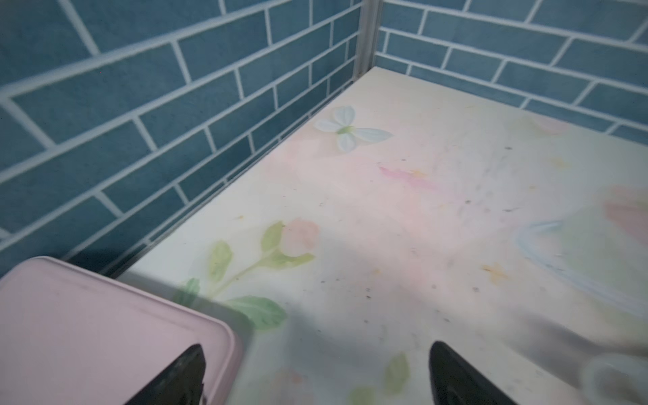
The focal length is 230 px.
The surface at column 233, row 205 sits 0.259 m from the camera.
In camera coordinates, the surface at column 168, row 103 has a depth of 0.238 m.
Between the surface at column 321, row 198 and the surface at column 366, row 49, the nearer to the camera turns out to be the surface at column 321, row 198.
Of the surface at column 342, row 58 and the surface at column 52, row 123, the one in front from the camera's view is the surface at column 52, row 123.
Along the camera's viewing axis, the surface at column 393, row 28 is 0.440 m out.
